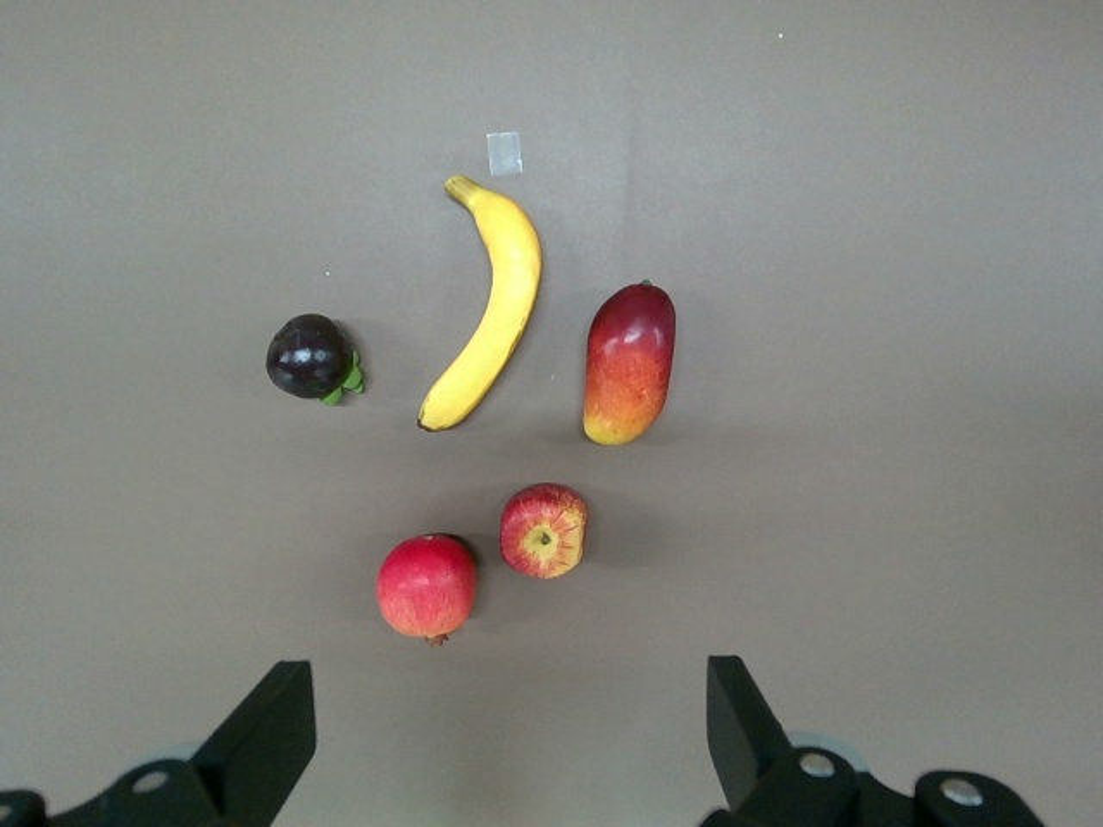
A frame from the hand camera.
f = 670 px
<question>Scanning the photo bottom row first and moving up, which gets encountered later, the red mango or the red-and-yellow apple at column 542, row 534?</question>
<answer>The red mango</answer>
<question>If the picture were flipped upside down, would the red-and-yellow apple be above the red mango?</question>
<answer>Yes</answer>
